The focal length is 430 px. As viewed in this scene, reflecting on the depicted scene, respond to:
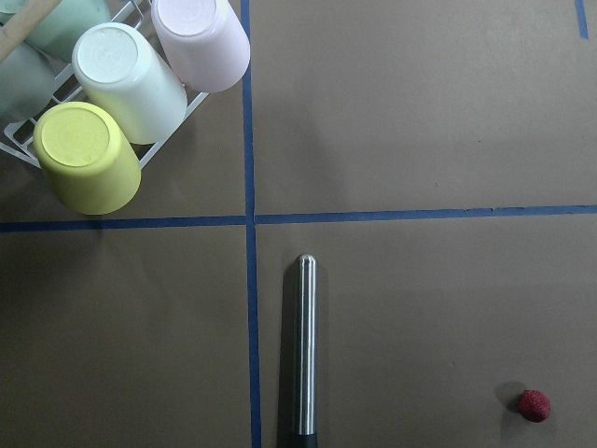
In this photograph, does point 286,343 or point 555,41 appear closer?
point 286,343

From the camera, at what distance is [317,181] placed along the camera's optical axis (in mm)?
470

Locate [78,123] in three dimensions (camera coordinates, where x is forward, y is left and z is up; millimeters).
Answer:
(305, 155, 72)

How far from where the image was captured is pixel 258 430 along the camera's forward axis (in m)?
0.432

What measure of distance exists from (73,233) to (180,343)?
0.159m

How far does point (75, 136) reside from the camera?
303 mm

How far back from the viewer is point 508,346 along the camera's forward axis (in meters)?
0.457

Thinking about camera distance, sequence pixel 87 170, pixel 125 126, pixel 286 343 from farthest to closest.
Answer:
pixel 286 343 → pixel 125 126 → pixel 87 170

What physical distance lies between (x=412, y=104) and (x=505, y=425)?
0.355 meters

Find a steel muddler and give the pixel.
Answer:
(307, 346)

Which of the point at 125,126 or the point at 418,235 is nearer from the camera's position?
the point at 125,126

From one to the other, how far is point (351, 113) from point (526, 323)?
29.5cm

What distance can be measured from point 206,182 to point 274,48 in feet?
0.561

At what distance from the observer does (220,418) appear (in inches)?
16.99

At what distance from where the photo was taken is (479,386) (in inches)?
17.73

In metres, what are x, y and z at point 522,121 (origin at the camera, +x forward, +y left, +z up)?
(0.493, -0.255, 0.119)

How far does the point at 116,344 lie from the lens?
0.435 meters

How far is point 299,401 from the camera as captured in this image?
42.2cm
